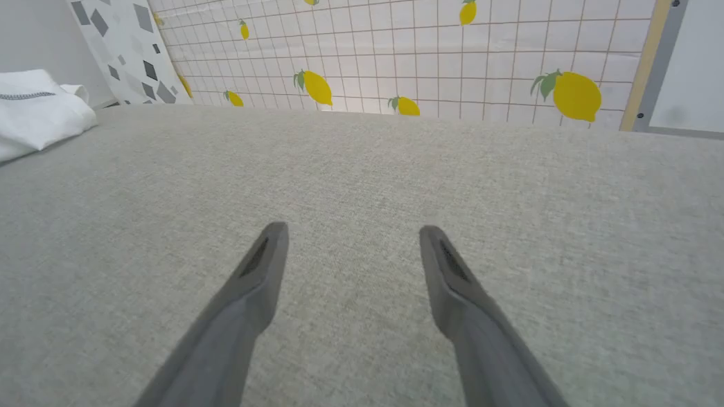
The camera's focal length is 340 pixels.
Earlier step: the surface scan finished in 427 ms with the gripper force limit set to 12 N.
[request] How far is the spot at (x=329, y=288) from where the picture was taken in metres? Answer in JSON.
[reply] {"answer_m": 0.13}
[request] What's the camera depth reading for the grey-patterned board near (x=114, y=23) in metres? Answer in JSON.
[reply] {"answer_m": 1.16}
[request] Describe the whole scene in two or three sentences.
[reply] Two dark gripper fingers reach over a mostly empty, speckled grey surface. Behind it stands a white panel with a grid of lines and yellow lemons with green leaves, next to a white panel with grey diamond shapes. A crumpled white item lies at the far left.
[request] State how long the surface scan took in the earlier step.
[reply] 427 ms
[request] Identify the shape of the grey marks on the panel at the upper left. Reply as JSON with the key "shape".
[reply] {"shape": "diamond"}
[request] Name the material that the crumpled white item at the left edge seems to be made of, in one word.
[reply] Fabric
[request] The spot at (x=490, y=383) is less than 0.03 meters from camera, true? Answer in JSON.
[reply] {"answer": false}
